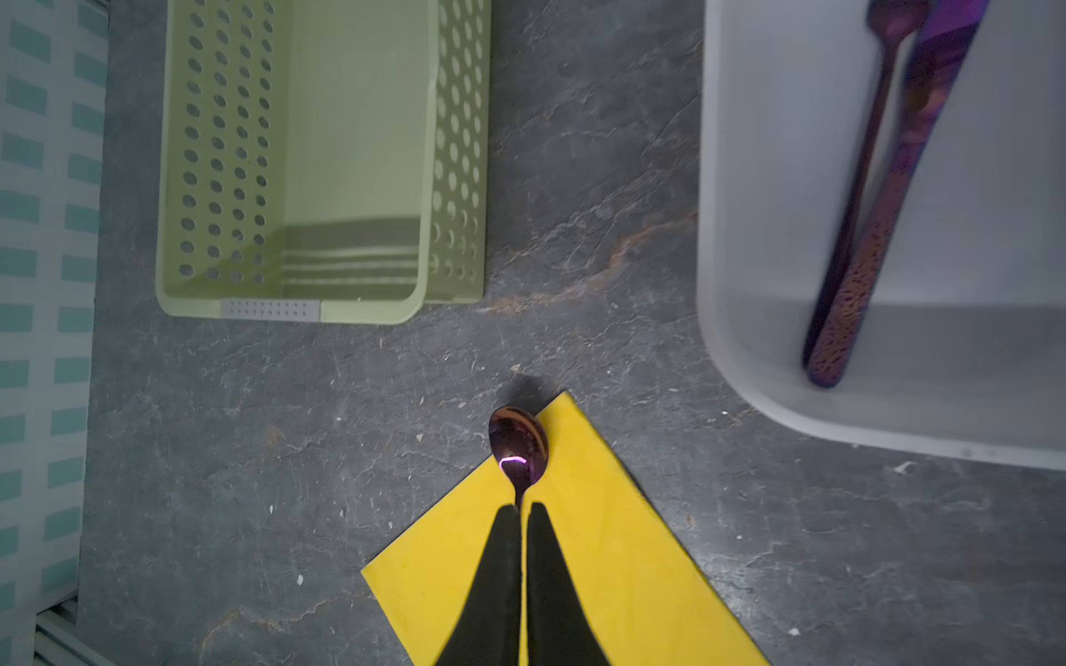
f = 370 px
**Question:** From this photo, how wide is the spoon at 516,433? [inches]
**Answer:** 1.3 inches

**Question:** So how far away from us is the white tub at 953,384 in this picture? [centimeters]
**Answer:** 17.1 centimeters

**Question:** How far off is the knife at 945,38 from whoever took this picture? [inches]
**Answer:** 6.7 inches

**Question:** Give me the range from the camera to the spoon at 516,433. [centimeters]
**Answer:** 22.5 centimeters

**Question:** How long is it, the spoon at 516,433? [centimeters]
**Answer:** 4.9 centimeters

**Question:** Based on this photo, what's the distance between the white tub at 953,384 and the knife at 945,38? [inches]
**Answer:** 5.9 inches

